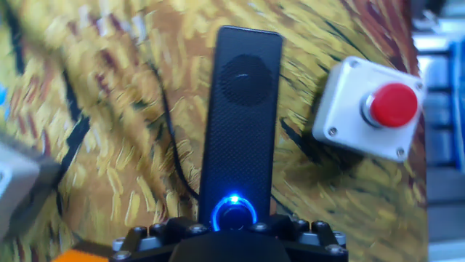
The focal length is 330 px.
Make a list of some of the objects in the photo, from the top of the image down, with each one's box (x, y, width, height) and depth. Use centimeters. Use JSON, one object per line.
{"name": "black rectangular speaker", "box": [198, 26, 85, 204], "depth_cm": 26.7}
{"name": "white plastic box", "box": [312, 57, 114, 105], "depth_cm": 26.0}
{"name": "red emergency stop button", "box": [370, 83, 48, 45], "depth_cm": 23.3}
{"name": "blue object", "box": [0, 83, 10, 37], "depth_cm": 30.3}
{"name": "blue object", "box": [211, 194, 47, 37], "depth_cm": 26.4}

